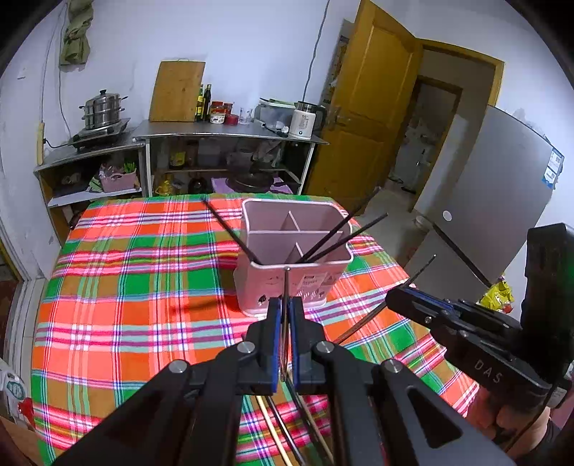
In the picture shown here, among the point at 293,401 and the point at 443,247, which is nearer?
the point at 293,401

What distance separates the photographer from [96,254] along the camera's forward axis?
304 mm

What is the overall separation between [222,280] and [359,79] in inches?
63.22

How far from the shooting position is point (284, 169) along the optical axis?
5.382 ft

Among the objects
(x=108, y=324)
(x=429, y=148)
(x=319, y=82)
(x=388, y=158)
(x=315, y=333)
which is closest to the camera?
(x=315, y=333)

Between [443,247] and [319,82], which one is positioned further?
[319,82]

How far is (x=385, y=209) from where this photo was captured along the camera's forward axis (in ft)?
8.45

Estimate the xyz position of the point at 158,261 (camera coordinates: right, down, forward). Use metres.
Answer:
(-0.216, 0.026, 0.338)

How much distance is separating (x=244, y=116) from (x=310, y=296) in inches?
57.11

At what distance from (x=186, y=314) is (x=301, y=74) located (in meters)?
1.78

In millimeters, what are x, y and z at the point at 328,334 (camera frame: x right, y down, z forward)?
(69, 136, 315)

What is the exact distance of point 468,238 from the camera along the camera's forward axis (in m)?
0.81

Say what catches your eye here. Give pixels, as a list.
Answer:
- thin metal chopstick (286, 287)

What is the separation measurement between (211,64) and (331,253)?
150.8 cm

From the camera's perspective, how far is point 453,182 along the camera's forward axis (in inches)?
81.00

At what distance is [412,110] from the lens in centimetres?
246.0

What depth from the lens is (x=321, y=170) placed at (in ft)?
5.19

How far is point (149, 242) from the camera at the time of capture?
1.209 ft
